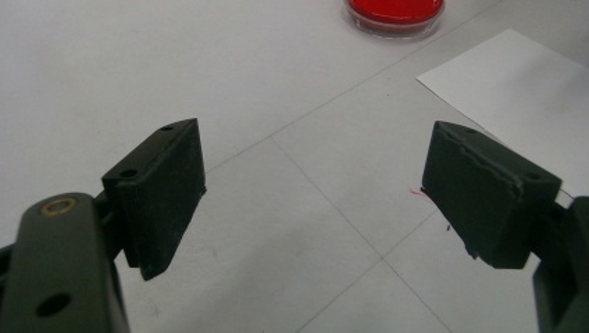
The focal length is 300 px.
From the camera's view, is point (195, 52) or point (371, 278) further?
point (195, 52)

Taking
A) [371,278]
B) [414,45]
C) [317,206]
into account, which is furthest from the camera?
[414,45]

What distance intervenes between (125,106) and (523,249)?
8.48 inches

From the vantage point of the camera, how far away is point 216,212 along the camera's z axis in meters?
0.154

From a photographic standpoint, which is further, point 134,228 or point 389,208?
point 389,208

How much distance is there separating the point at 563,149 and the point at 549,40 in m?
0.110

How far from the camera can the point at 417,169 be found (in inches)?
6.53

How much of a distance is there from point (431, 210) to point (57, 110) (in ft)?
0.773

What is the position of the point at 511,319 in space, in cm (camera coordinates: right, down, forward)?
(9.0, 6.4, 12.4)

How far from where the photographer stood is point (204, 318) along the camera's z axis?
12.7 centimetres

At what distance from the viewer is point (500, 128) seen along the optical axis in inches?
7.14

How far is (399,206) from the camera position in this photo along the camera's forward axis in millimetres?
154

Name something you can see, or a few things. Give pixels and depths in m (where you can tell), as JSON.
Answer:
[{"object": "dish", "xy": [395, 10]}, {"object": "paper", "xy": [516, 77], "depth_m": 0.206}]

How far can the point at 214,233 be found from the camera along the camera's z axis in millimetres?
148

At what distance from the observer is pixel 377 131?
182 millimetres

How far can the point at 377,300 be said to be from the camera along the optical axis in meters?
0.129

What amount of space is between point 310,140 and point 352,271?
77 millimetres

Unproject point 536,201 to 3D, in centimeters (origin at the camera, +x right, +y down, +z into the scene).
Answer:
(4.9, 0.7, 6.0)
